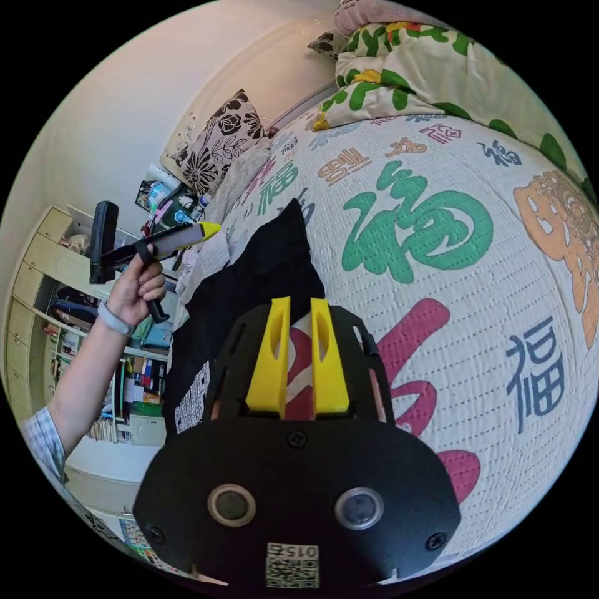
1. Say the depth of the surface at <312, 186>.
Approximately 0.231 metres.
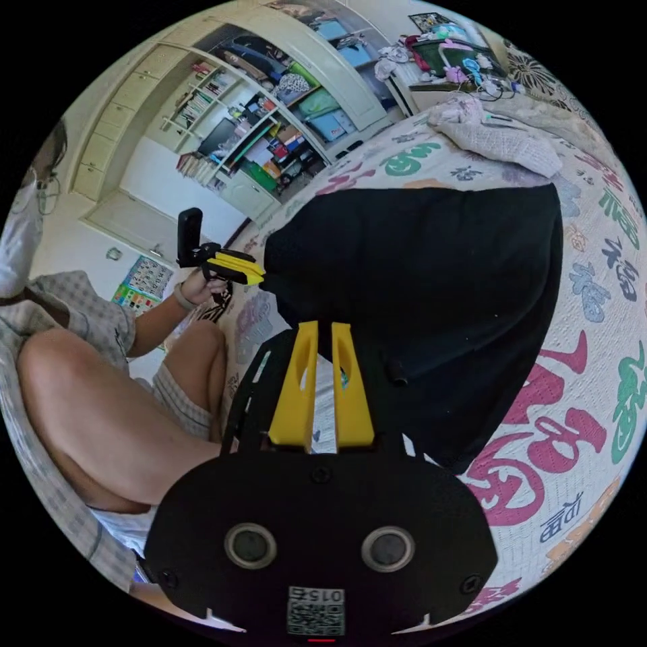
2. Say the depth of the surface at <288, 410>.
Approximately 0.068 metres.
